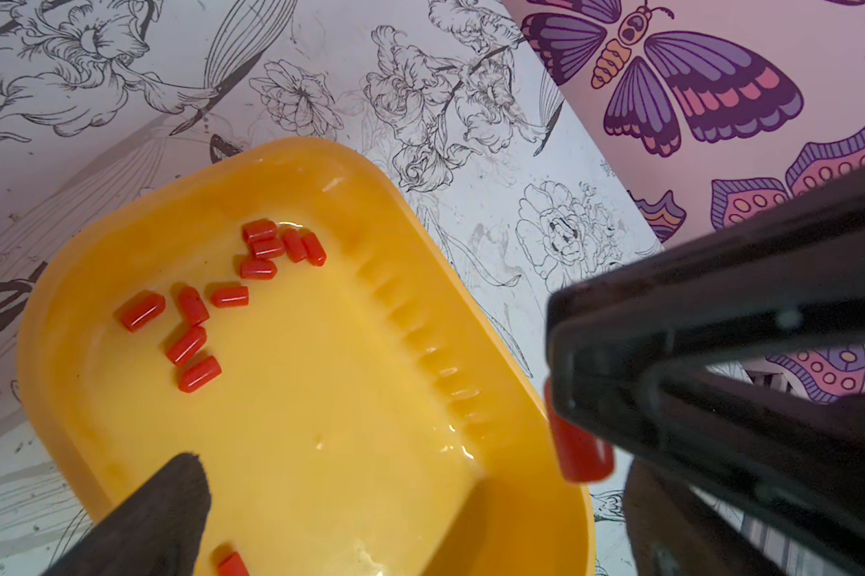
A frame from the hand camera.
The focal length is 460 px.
The gap between the jaw tips and the yellow tray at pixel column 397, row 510 is about 7.0 in.
